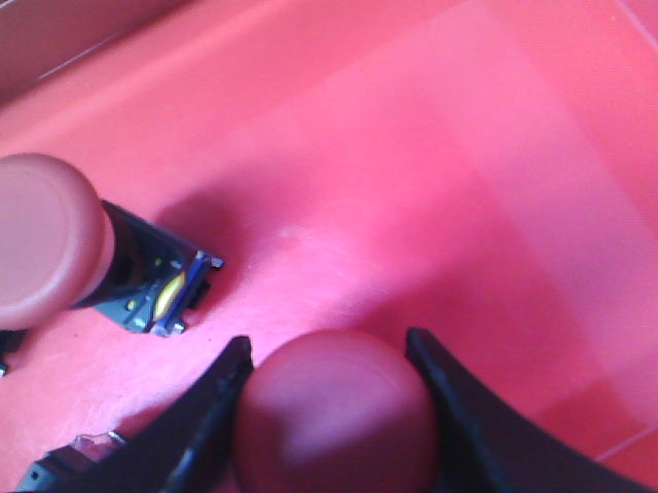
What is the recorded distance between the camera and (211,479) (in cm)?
7.4

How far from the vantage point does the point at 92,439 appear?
0.164m

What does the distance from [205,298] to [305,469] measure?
0.338ft

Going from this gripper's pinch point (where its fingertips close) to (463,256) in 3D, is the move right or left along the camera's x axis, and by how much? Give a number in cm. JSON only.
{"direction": "right", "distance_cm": 4.3}

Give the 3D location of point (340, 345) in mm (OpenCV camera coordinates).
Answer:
(3, 20, 91)

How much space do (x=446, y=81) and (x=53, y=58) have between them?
0.148 meters

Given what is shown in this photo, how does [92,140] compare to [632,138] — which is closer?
[632,138]

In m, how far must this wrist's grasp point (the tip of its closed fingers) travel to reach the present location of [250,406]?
0.034

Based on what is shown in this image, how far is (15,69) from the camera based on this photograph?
191mm

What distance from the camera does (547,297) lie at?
0.534 feet

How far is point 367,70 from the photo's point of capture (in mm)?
187

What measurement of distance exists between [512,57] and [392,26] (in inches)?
1.76

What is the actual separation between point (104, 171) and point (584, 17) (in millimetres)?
183

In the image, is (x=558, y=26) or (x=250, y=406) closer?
(x=250, y=406)

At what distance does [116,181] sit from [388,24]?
0.383 ft

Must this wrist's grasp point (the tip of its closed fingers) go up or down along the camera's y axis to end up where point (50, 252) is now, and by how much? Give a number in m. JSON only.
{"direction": "up", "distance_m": 0.028}

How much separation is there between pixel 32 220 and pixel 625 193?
0.170 meters

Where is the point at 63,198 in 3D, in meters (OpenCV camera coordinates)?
(-0.055, -0.008, 0.108)

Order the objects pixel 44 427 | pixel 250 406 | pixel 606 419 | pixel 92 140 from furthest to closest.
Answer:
pixel 92 140
pixel 44 427
pixel 606 419
pixel 250 406

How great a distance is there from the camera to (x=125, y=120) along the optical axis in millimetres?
194

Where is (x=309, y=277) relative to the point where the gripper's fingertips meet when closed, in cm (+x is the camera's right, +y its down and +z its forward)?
(-0.8, -1.7, 5.7)

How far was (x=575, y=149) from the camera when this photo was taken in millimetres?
172

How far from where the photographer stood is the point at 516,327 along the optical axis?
0.162m

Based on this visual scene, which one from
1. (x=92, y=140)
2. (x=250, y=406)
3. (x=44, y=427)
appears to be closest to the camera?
(x=250, y=406)

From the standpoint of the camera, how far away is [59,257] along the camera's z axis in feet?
0.345

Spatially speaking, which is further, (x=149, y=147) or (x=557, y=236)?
(x=149, y=147)

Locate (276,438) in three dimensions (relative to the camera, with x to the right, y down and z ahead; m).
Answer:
(-0.008, 0.033, 0.083)
